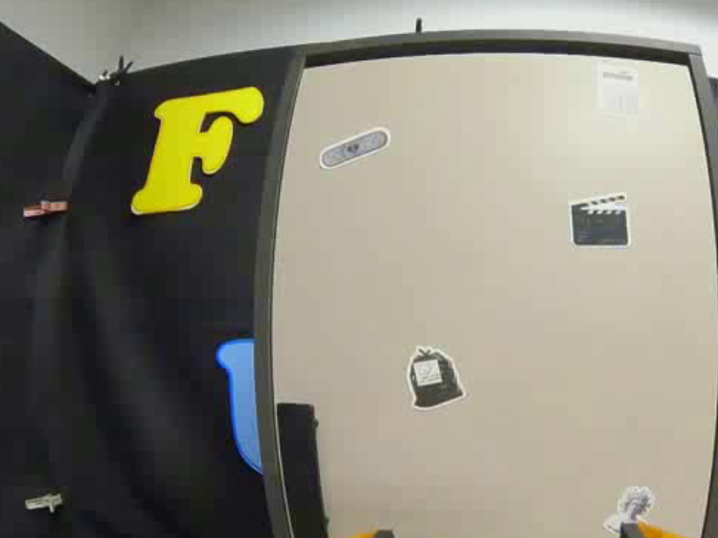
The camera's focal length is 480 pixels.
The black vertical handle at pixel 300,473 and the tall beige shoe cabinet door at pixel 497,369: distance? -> 19.2 cm
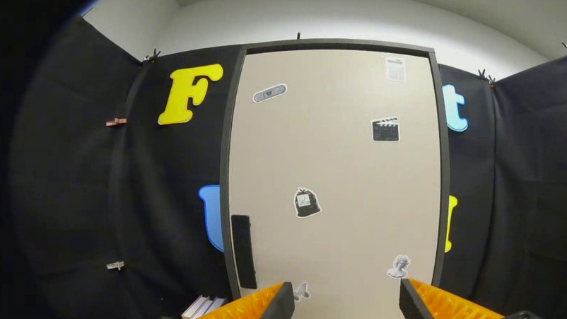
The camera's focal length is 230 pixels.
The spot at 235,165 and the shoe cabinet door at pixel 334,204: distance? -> 19.8 cm
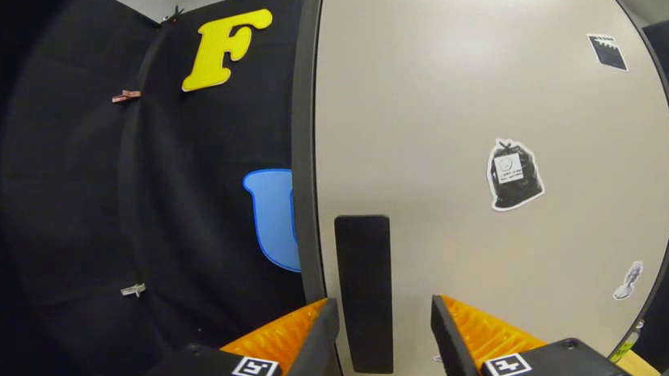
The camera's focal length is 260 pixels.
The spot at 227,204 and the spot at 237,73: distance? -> 40.8 cm
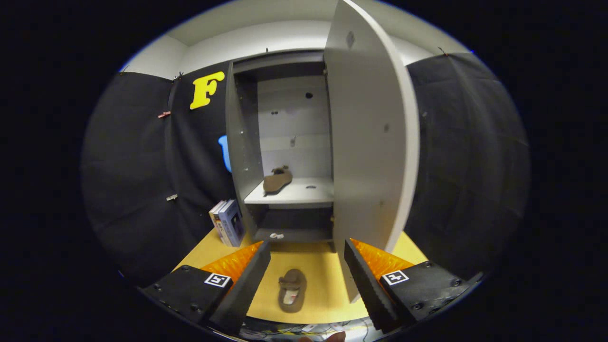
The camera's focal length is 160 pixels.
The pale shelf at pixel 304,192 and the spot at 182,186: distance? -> 86.2 cm
